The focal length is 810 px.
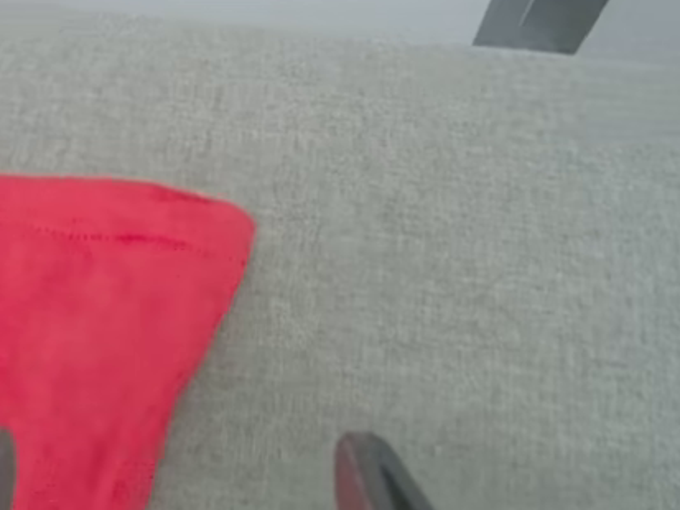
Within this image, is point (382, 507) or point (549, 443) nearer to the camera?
point (382, 507)

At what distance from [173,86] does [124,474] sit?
0.130m

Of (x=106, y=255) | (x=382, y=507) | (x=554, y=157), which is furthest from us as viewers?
(x=554, y=157)

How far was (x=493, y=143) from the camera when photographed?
282 millimetres

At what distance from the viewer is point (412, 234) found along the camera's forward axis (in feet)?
0.848

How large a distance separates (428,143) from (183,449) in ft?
0.419

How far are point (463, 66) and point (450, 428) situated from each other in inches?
5.03

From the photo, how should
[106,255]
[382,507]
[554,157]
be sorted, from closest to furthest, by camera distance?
[382,507], [106,255], [554,157]

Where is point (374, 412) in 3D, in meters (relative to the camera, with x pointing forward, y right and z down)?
(0.229, 0.009, 0.044)

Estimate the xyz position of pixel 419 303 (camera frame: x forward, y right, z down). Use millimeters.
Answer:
(248, 22, 15)

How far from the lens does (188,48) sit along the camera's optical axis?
10.91 inches

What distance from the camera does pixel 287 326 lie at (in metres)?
0.236

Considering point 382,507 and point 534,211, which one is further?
point 534,211

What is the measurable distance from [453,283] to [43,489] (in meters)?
0.132

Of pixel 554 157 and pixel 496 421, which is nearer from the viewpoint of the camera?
pixel 496 421

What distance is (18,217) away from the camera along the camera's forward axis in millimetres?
232

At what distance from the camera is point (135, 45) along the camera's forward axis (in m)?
0.274

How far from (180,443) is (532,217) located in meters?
0.131

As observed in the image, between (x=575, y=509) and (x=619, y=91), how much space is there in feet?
0.478

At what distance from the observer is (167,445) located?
21.1 centimetres

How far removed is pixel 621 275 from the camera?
10.55 inches

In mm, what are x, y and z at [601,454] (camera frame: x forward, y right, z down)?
(240, 70, 55)

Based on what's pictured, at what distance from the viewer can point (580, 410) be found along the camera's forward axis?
24.4 centimetres
